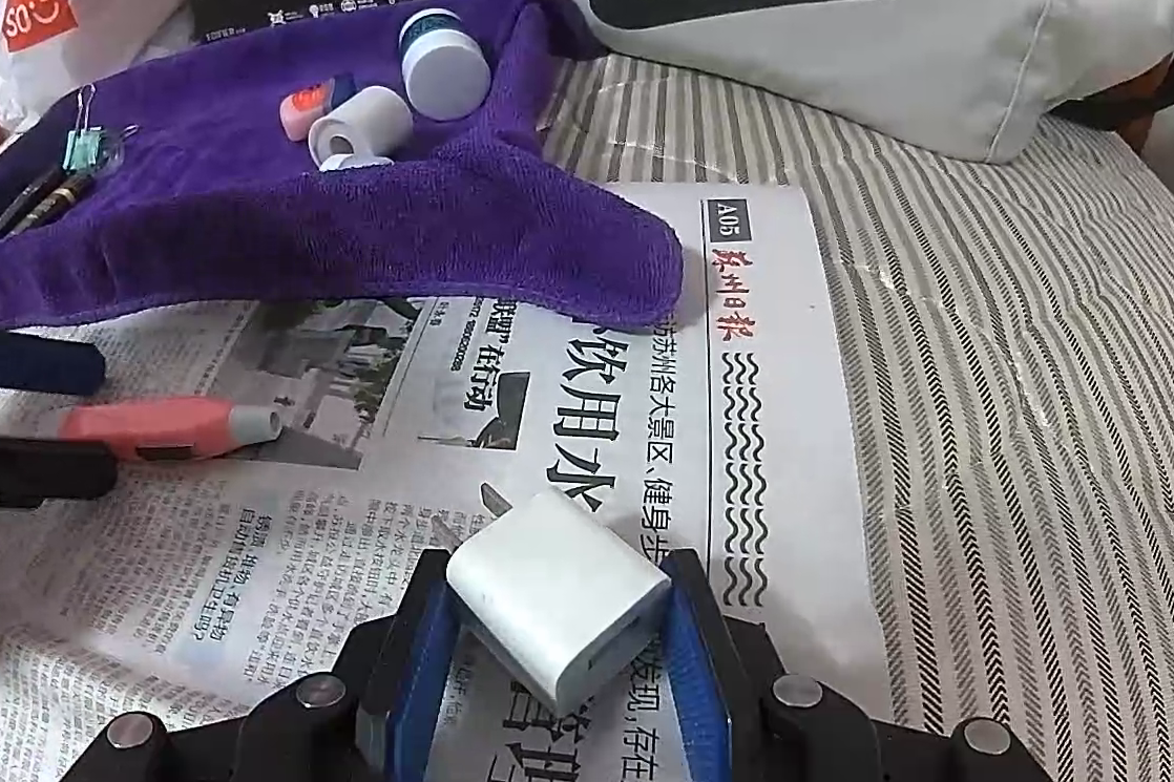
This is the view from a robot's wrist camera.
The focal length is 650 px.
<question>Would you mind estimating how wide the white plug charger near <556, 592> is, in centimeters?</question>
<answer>~3.4 centimeters.</answer>
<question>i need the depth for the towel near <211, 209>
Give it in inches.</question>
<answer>~6.7 inches.</answer>
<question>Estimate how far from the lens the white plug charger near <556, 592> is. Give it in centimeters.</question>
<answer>~10.1 centimeters.</answer>
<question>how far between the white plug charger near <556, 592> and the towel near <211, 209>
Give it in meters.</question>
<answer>~0.154 meters.</answer>
